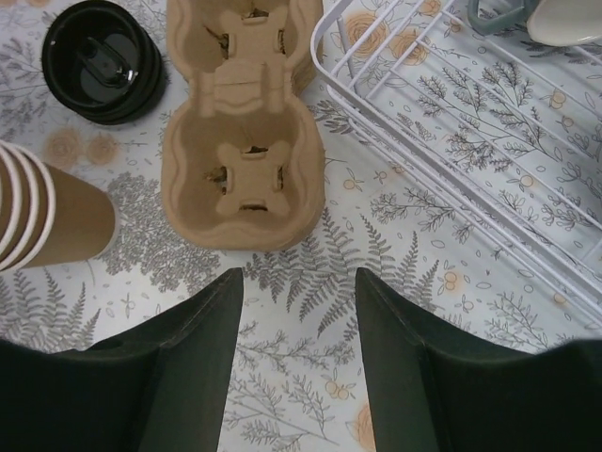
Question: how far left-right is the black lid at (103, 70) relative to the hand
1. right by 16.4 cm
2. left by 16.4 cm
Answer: 2

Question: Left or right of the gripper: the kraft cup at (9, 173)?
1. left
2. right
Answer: 1

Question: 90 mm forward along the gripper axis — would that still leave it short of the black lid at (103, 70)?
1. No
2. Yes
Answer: 2

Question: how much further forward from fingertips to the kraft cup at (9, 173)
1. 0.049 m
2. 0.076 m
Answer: 2

